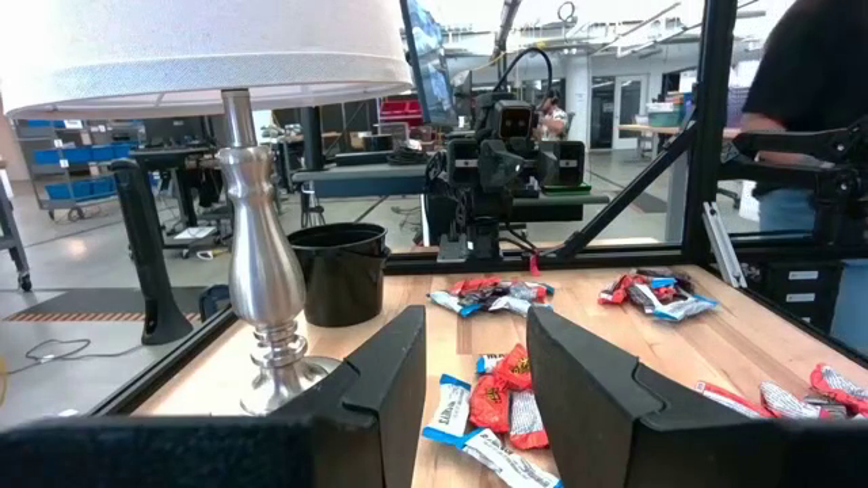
State the lateral offset of the white shade near column 106, row 58 with respect to the gripper tips. Answer in a sentence.
=> It comes to 16 cm left.
Forward gap along the gripper's axis between gripper tips and the white shade near column 106, row 58? Tell me briefly.
=> Estimated 12 cm.
My camera shows the white shade near column 106, row 58; should I move up or down in this frame to point straight at it? Answer in a sentence.
=> Camera frame says up.
